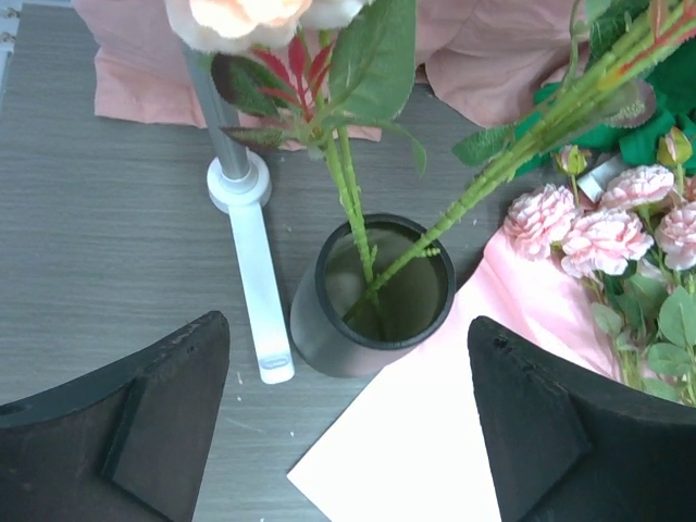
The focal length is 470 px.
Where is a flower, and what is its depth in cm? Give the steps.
Pixel: (606, 241)
Endpoints: (561, 244), (652, 239)
Size in pixels = sqrt((652 - 561)^2 + (244 - 239)^2) = 91 px
Real size: about 7.9 cm
Distance from the camera = focal length * real size / size in pixels = 470 * 7.9 / 91 = 40.8 cm
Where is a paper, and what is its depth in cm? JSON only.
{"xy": [394, 468], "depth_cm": 41.4}
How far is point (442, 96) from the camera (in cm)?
49.3
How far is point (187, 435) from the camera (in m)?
0.112
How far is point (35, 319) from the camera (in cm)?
40.7
